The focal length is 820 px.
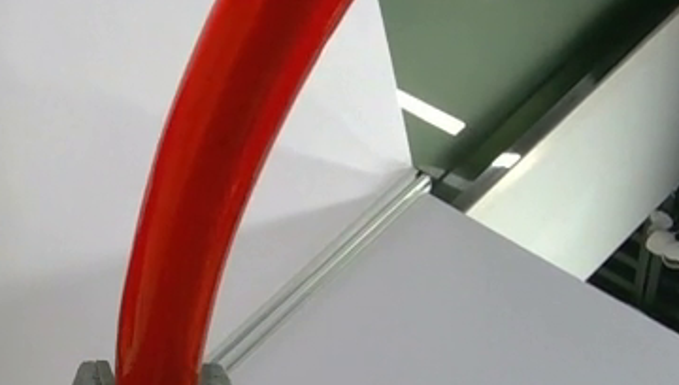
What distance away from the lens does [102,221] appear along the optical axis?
2.875 feet

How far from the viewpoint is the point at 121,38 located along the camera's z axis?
2.590 ft

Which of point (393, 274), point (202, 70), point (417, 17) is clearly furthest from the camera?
point (417, 17)

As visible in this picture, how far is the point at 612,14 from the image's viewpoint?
1.840m

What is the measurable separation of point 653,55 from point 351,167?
102.3 cm

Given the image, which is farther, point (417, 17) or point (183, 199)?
point (417, 17)

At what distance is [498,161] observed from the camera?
67.44 inches

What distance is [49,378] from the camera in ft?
3.026

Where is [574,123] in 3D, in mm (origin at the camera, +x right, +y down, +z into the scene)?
(458, -132, 1794)

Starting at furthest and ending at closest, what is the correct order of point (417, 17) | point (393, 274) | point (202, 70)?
point (417, 17) → point (393, 274) → point (202, 70)

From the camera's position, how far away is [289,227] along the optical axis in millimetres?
1110

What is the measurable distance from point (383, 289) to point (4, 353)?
534mm

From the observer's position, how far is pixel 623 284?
3.067 meters

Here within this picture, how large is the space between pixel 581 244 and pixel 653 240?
575 mm

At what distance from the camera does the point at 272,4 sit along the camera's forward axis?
90 millimetres

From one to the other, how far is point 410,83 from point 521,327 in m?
0.557

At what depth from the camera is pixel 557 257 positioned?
2178 millimetres

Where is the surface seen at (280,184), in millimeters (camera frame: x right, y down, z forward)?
(-79, -10, 1056)

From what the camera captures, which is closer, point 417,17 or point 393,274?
point 393,274

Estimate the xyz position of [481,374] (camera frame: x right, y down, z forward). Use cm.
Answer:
(17.5, 23.1, 106.6)

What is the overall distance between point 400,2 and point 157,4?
2.124 ft

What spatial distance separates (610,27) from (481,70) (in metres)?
0.396
